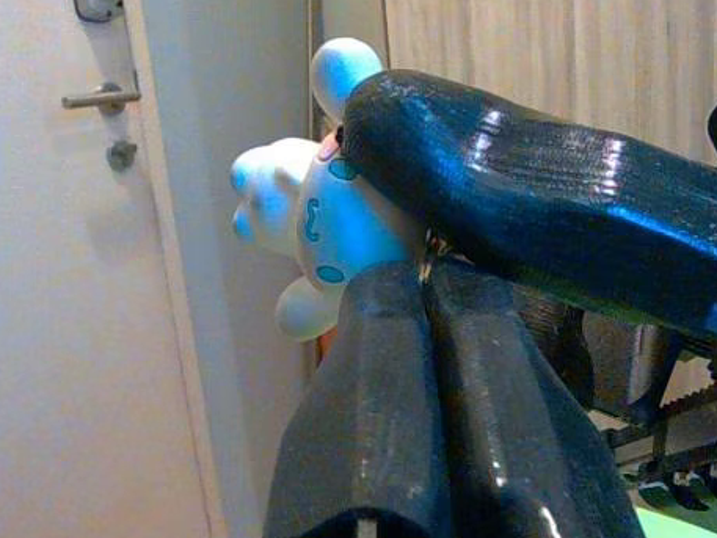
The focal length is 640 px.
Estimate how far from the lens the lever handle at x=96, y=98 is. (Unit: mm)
about 830 mm

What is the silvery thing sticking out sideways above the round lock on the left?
a door handle

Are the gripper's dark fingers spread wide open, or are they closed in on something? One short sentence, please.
The fingers are closed in around a white toy.

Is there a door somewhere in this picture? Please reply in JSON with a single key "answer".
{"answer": "yes"}

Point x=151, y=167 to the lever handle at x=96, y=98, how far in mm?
about 124 mm

